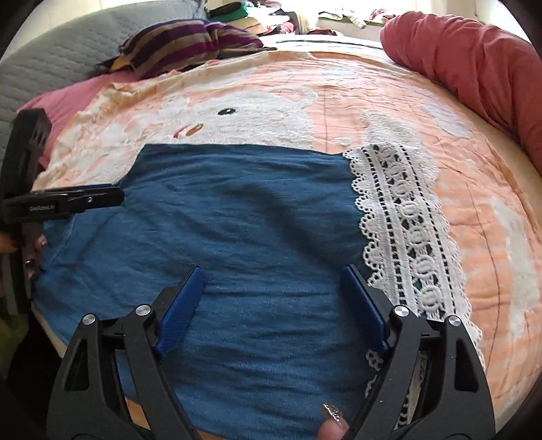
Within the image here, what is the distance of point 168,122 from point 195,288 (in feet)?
1.087

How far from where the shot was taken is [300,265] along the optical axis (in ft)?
0.379

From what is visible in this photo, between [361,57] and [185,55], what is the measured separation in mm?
595

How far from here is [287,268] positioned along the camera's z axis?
0.115 m

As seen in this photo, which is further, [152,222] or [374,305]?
[152,222]

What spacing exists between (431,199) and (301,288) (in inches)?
4.29

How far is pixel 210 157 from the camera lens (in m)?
0.185

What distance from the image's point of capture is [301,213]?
135 mm

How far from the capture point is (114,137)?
33.7 cm

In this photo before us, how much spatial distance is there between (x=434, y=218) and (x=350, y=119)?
190 mm

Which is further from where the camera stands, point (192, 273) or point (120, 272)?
point (120, 272)

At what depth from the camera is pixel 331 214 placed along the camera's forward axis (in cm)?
13.0

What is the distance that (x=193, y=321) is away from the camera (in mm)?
99

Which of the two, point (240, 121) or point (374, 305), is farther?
point (240, 121)

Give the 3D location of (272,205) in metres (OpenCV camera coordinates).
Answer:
(0.001, -0.007, 0.141)

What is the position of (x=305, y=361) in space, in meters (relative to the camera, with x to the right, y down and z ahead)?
(0.016, 0.068, 0.079)

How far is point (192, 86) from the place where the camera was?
1.444 feet
